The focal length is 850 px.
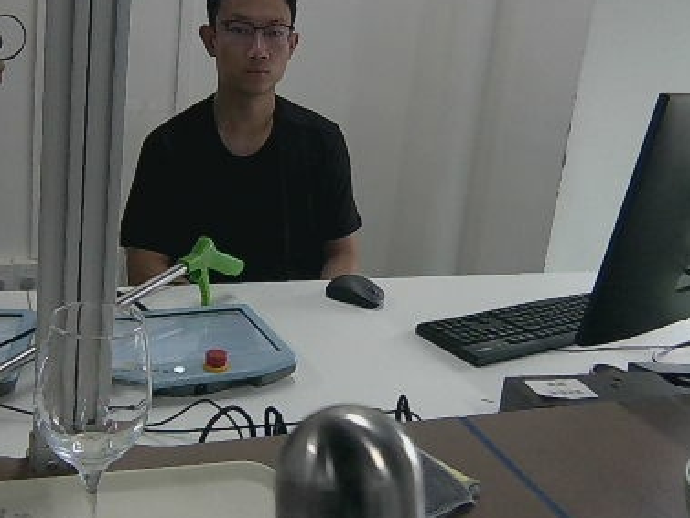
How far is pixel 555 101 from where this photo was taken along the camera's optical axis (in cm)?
244.9

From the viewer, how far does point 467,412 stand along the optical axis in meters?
1.165

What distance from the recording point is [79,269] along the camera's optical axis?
0.676 m

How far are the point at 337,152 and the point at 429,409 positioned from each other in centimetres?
81.3

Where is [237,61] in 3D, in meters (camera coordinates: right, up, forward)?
(-0.214, 0.393, 1.664)

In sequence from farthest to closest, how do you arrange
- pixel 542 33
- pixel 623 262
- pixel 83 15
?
pixel 542 33, pixel 623 262, pixel 83 15

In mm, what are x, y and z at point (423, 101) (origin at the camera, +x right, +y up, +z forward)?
(268, 539, 2909)

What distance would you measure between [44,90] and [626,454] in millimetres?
657

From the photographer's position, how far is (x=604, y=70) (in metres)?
2.393

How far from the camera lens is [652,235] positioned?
41.29 inches

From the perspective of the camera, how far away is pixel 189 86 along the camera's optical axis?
2643 millimetres

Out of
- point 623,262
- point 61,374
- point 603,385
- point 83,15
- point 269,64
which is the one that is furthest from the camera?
point 269,64

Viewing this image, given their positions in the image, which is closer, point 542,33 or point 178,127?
point 178,127

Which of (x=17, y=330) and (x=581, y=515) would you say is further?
(x=17, y=330)

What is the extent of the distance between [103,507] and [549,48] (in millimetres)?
2093

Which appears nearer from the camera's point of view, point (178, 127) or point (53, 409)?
point (53, 409)

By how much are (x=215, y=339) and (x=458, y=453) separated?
483mm

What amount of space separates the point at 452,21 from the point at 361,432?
2.741 meters

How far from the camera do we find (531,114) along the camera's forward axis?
2531mm

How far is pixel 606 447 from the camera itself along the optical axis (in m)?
0.894

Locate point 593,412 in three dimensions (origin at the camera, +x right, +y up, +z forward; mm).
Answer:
(274, -169, 970)

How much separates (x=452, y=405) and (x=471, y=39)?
5.714 ft

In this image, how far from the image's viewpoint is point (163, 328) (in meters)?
1.241
